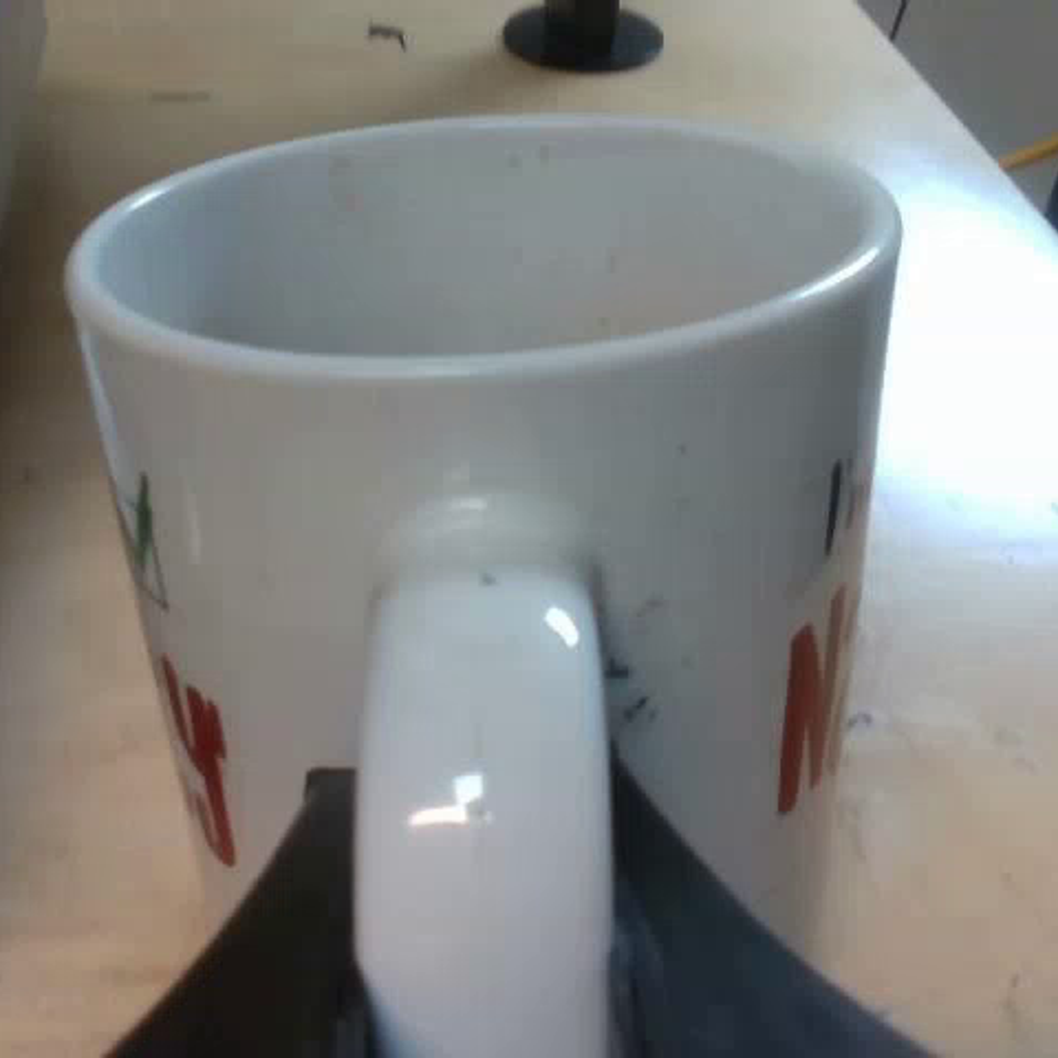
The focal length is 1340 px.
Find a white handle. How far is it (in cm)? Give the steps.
Pixel: (479, 750)
Opposite edges: (355, 813), (609, 813)
Size in the image = 609 - 355 = 254 px
Actual size ~ 1.7 cm
Distance = focal length * actual size / size in the image = 1340 * 1.7 / 254 = 9.0 cm
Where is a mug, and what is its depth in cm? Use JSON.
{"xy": [490, 397], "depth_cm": 10.8}
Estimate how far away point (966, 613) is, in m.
0.250
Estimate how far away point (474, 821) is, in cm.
8.6
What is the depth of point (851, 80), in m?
0.421
